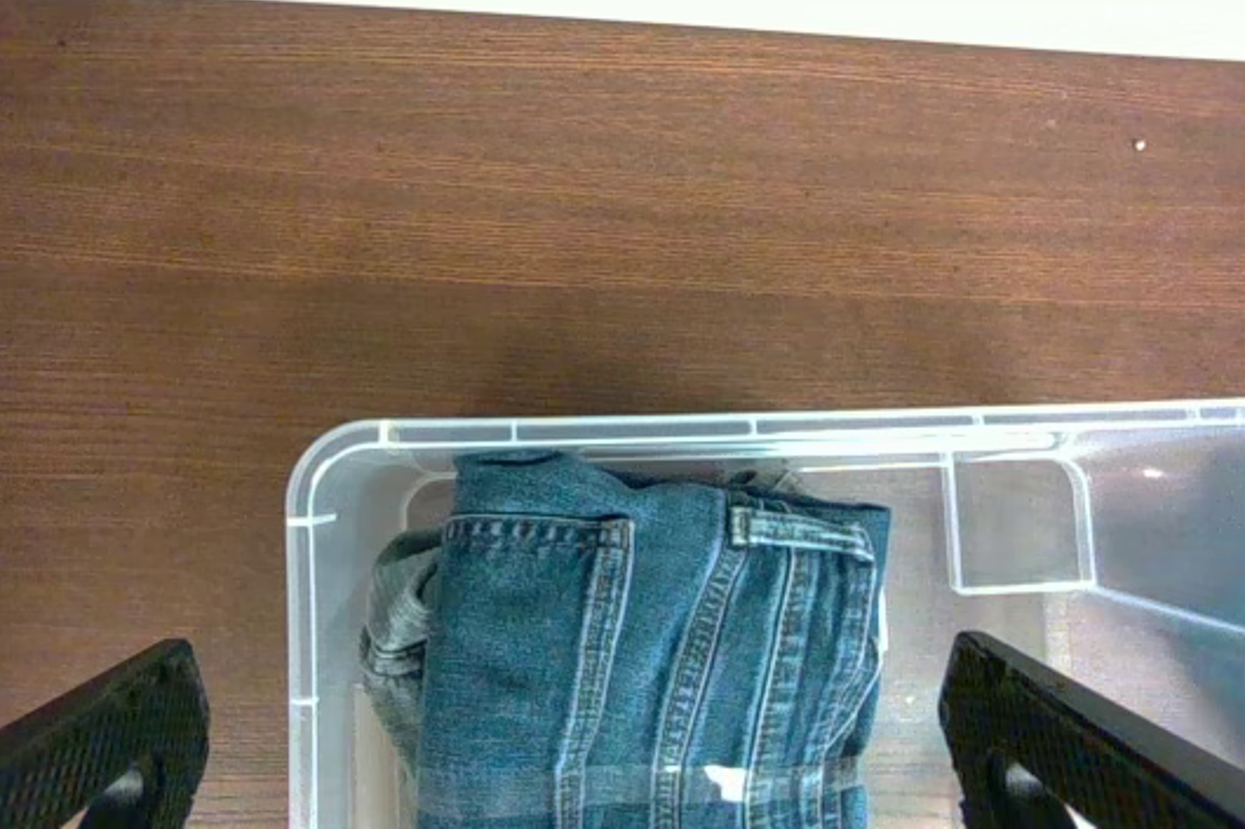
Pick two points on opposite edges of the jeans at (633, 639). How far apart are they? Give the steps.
True span ~ 19.3 cm
Opposite edges: (367, 637), (877, 642)
Span in the image = sqrt((877 - 367)**2 + (642 - 637)**2) = 510 px
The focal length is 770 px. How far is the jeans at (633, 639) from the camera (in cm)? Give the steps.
Depth = focal length * true span / span in the image = 770 * 19.3 / 510 = 29.1 cm
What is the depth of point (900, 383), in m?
0.408
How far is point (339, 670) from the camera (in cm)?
26.0
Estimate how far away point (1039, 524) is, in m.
0.404
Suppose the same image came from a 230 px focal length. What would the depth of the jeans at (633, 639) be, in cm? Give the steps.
Depth = focal length * true span / span in the image = 230 * 19.3 / 510 = 8.7 cm
